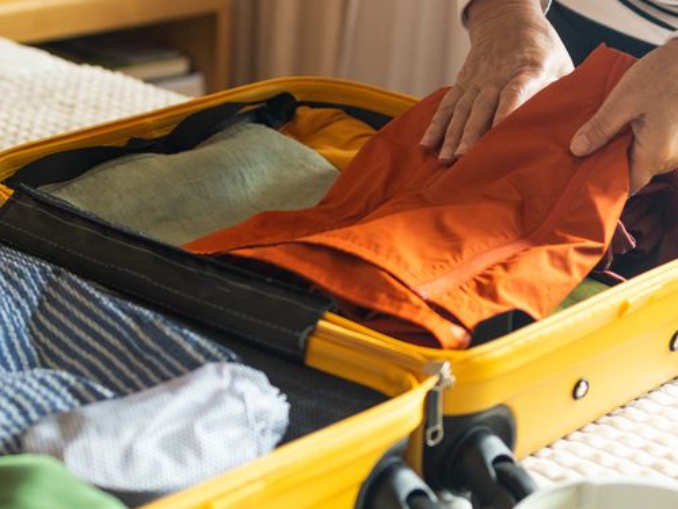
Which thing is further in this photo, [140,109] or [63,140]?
[140,109]

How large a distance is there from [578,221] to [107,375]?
1.07 feet

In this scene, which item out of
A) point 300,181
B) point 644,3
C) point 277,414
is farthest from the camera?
point 644,3

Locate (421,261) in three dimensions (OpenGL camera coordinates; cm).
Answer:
(5, 0, -88)

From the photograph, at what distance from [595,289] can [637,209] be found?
0.11m

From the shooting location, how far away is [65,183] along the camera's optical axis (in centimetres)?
110

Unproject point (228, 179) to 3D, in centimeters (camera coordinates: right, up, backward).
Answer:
(-8, 5, -109)

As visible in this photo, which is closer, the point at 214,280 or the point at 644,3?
the point at 214,280

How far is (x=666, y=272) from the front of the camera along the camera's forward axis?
928 millimetres

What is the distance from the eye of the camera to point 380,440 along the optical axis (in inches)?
29.2

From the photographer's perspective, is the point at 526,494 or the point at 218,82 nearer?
the point at 526,494

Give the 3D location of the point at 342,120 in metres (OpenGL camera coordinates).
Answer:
(0.00, 0.11, -1.29)

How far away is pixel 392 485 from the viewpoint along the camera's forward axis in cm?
76

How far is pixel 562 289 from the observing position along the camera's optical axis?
35.1 inches

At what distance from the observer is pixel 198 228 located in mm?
1039

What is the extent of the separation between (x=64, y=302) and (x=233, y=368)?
0.41 feet

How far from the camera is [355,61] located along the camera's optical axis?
253cm

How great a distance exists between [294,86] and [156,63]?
1.08m

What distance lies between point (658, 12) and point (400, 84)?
1115 millimetres

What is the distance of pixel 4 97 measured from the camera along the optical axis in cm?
158

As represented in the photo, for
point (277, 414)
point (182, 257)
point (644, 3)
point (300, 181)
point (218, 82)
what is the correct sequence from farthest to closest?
point (218, 82), point (644, 3), point (300, 181), point (182, 257), point (277, 414)

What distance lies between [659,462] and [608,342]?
0.25ft

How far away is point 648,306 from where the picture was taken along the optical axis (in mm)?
926
